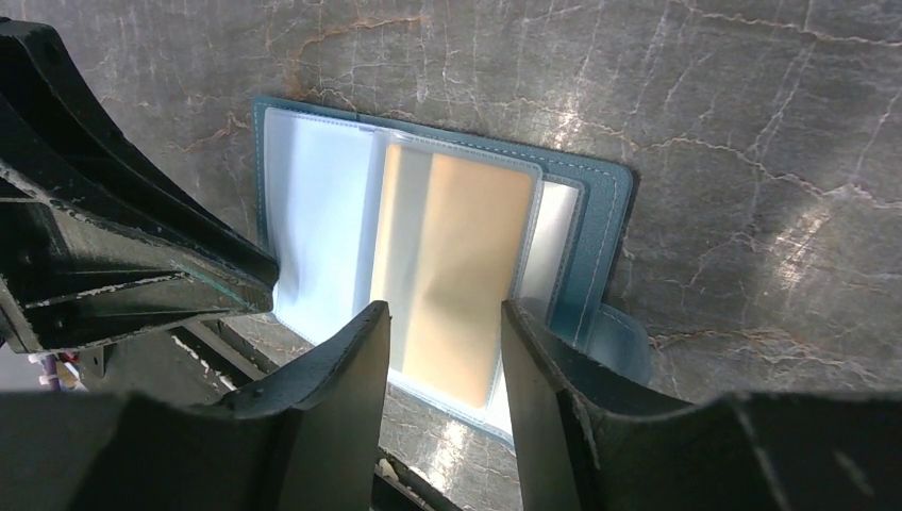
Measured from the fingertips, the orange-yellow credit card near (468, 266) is 20 mm away.
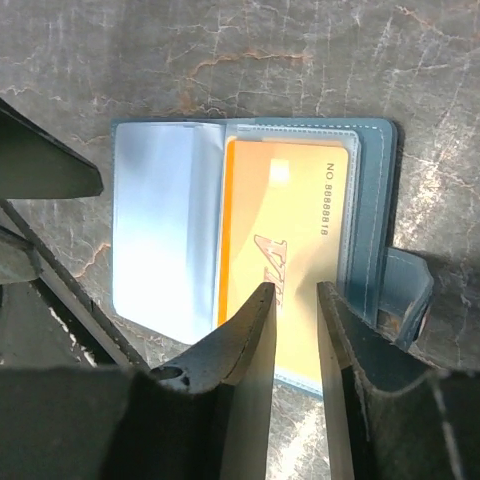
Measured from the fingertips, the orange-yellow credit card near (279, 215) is 30 mm away.
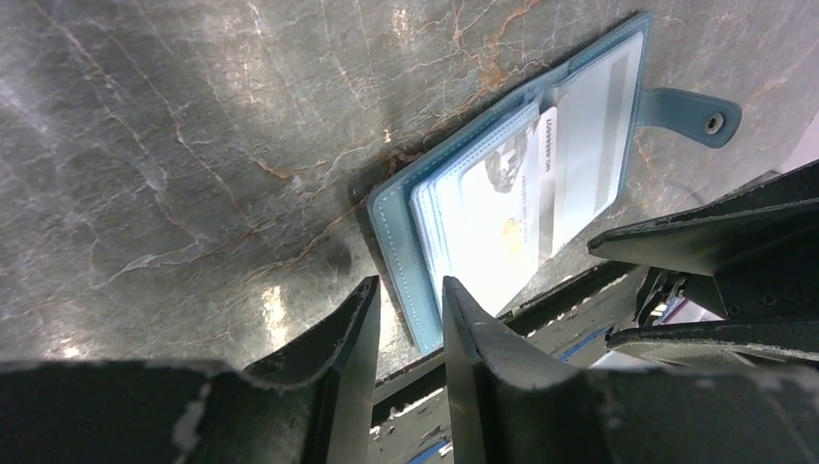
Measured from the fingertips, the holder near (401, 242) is 16 mm away.
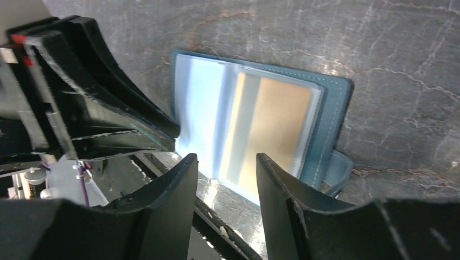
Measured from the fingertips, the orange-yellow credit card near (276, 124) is 43 mm away.
